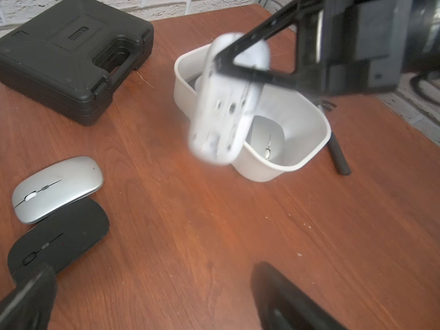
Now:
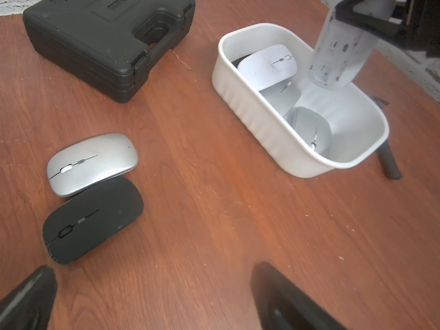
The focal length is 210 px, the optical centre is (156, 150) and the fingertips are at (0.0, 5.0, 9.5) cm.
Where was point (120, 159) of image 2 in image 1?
[85, 181]
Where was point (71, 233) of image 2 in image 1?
[35, 260]
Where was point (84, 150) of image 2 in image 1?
[49, 176]
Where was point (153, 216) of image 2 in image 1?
[120, 233]
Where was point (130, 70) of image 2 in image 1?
[90, 95]
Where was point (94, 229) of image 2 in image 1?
[59, 252]
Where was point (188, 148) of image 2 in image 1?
[153, 164]
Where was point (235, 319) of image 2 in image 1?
[201, 326]
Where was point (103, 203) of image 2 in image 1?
[68, 226]
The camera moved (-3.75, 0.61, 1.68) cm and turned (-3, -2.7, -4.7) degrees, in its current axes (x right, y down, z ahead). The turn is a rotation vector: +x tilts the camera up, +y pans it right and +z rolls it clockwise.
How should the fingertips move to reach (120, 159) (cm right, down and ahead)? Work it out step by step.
Match in image 1: (85, 181)
Lens distortion: small
Corrected for the turn = (85, 181) rotated by (3, 2.7, 4.7) degrees = (94, 164)
Parallax in x = 94 - 120 = -26 px
Pixels from centre = 94 - 156 = -62 px
Depth = (focal length · move right - pixels from centre · move ahead) / parallax = (210 · (-3.75) - (-62) · 1.68) / (-26) = (-787.5 - (-104.16)) / (-26) = -683.34 / (-26) = 26.3 cm
Right of the camera = (x - centre x) · depth / focal length = (120 - 156) · 26.3 / 210 = -4.5 cm
Down from the camera = (y - centre y) · depth / focal length = (159 - 150) · 26.3 / 210 = 1.1 cm
From the fingertips = (right, down, depth) - fingertips = (-4.5, 1.1, 26.3) - (0.0, 5.0, 9.5) = (-4.5, -3.9, 16.8) cm
Would the fingertips close on that exact spot? no
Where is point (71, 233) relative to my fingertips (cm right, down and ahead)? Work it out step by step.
Match in image 1: (35, 260)
Lens distortion: small
Corrected for the turn = (35, 260) rotated by (3, 2.7, 4.7) degrees = (43, 234)
Parallax in x = 43 - 71 = -28 px
Pixels from centre = 43 - 156 = -113 px
Depth = (focal length · move right - pixels from centre · move ahead) / parallax = (210 · (-3.75) - (-113) · 1.68) / (-28) = (-787.5 - (-189.84)) / (-28) = -597.66 / (-28) = 21.3 cm
Right of the camera ≈ -8.6 cm
Down from the camera ≈ 7.9 cm
From the fingertips = (right, down, depth) - fingertips = (-8.6, 7.9, 21.3) - (0.0, 5.0, 9.5) = (-8.6, 2.9, 11.8) cm
Would the fingertips close on that exact spot? no
